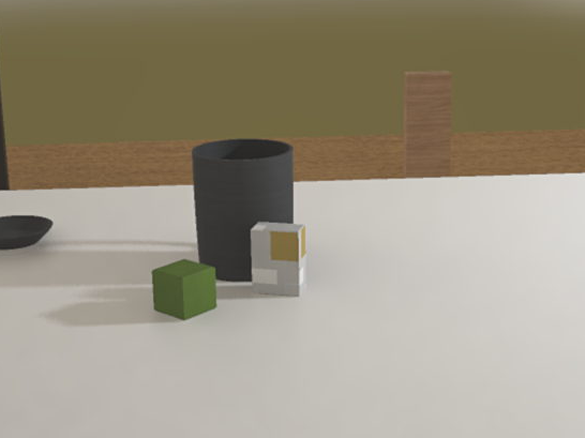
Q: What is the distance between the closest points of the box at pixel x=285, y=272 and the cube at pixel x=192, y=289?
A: 3.9 centimetres
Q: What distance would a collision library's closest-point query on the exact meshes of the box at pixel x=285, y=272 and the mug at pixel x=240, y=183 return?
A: 0.7 centimetres
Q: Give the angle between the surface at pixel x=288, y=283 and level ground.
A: 90 degrees
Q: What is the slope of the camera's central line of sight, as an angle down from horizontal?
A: 16 degrees
